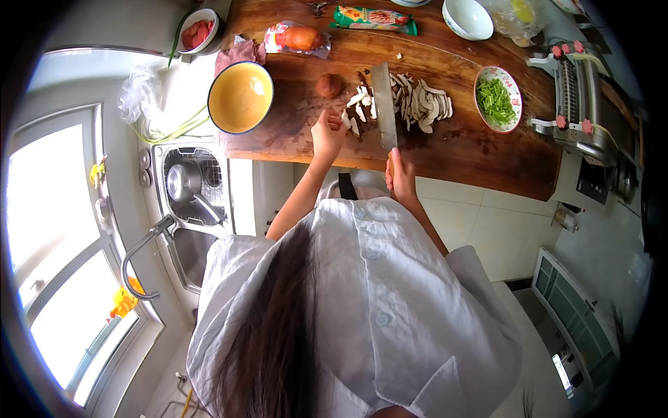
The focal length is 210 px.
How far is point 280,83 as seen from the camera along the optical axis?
45.2cm

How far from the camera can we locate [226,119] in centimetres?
44.4

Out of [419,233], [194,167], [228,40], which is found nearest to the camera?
[419,233]

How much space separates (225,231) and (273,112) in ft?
1.435

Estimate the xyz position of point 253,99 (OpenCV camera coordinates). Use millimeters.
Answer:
(-191, -255, 451)

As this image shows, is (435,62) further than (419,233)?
Yes

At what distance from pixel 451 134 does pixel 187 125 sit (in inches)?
30.43

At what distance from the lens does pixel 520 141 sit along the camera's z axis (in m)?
0.441

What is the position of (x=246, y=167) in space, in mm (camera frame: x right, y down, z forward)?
(-256, -110, 595)

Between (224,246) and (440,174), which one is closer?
(224,246)

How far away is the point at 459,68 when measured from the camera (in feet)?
1.303

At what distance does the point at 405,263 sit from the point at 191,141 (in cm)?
69.5

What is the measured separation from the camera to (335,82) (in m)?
0.427

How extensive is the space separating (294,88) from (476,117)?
0.481 m

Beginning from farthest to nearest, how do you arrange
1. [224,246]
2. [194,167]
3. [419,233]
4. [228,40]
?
[194,167]
[228,40]
[224,246]
[419,233]

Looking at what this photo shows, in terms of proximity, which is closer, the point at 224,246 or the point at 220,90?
the point at 224,246

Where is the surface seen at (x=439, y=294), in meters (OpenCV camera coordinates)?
(0.106, 0.088, 0.179)

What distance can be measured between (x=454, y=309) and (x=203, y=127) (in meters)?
0.714

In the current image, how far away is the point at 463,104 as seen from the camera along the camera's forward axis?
0.433m

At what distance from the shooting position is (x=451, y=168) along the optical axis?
0.492 meters

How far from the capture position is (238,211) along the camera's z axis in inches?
25.70

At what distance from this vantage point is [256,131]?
498 millimetres

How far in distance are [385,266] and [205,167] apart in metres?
0.765
